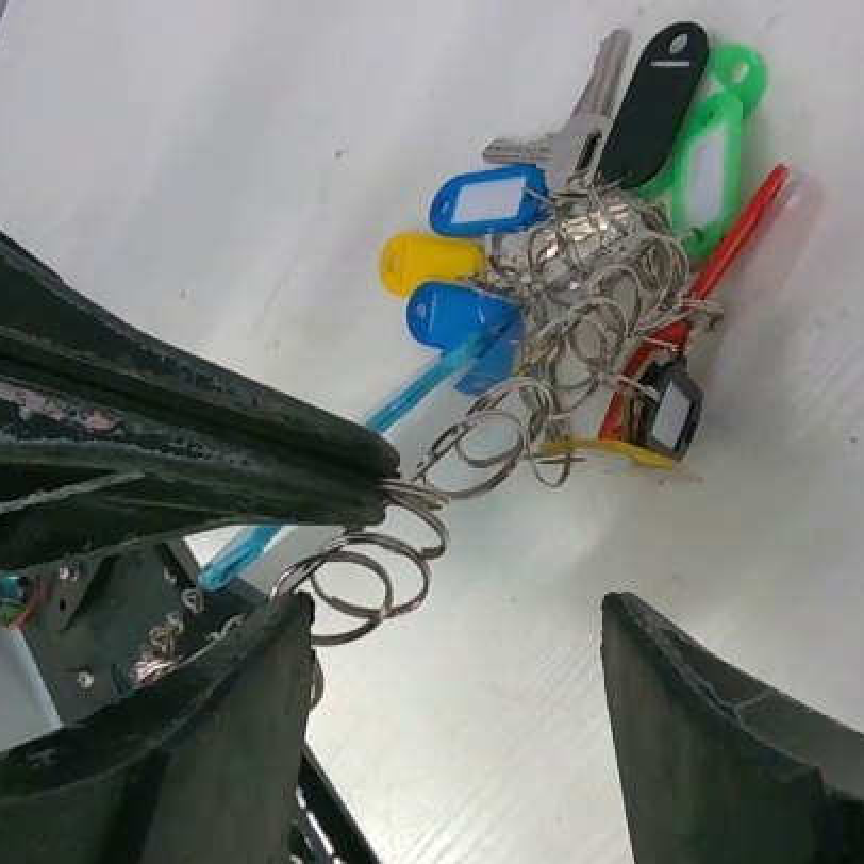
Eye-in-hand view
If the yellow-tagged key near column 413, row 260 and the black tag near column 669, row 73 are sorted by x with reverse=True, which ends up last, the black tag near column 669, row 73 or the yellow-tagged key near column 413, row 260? The yellow-tagged key
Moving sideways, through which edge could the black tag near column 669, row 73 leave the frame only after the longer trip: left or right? Left
